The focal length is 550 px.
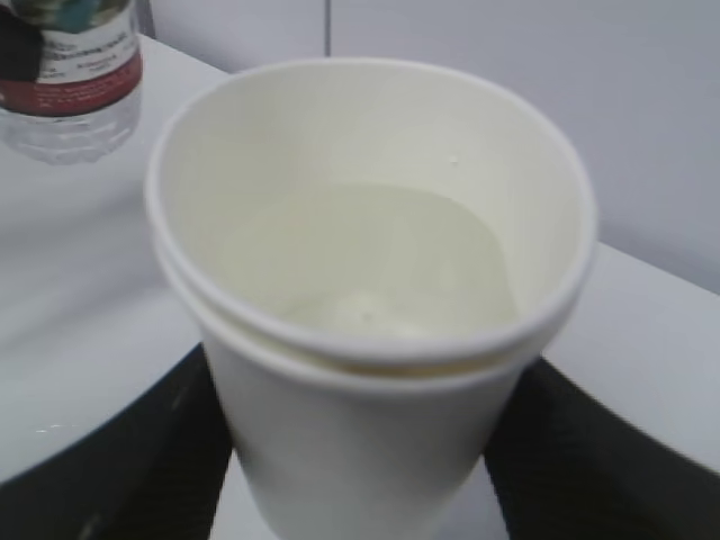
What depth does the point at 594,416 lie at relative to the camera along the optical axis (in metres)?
0.084

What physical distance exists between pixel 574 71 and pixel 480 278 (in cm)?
26.9

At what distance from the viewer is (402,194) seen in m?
0.125

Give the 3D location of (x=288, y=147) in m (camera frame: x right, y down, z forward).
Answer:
(-0.016, -0.021, 0.117)

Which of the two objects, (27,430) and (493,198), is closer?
(493,198)

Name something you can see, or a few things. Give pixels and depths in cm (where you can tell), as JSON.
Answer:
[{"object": "cup", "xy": [360, 371], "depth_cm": 6.9}, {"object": "bottle", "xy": [73, 80]}]

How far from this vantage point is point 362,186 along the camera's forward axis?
126mm

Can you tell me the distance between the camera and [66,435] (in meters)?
0.228

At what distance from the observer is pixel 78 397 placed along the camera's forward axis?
0.243m

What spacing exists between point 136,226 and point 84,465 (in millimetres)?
303

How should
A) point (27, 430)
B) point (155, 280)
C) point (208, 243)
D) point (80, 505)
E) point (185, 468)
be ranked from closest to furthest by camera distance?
point (80, 505) < point (185, 468) < point (208, 243) < point (27, 430) < point (155, 280)

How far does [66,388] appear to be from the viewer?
248 millimetres

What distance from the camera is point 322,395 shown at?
0.073 metres

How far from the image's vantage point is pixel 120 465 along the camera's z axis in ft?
0.232

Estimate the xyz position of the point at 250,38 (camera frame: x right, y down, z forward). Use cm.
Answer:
(-10.7, -20.1, 52.8)

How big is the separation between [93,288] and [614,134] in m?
0.316

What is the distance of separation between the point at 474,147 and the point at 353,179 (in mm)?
28

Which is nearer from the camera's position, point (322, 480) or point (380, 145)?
point (322, 480)
